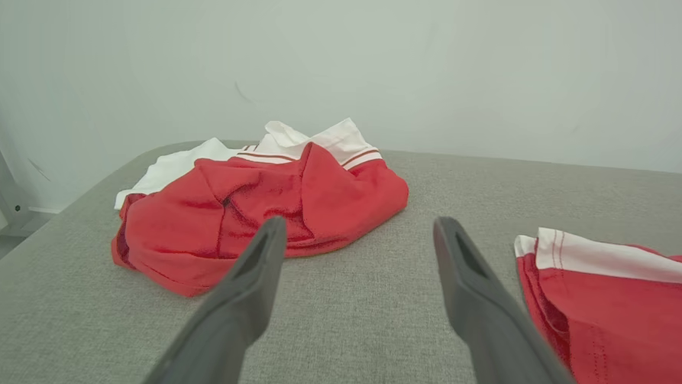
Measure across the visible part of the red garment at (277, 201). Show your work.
Physical span ≈ 22.2 cm
Endpoints: (112, 255), (385, 166)
Apparent span = √((385 - 112)² + (255 - 166)²) = 287 px
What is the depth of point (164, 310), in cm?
23.4
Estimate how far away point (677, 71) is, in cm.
54.1
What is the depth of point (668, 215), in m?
0.345
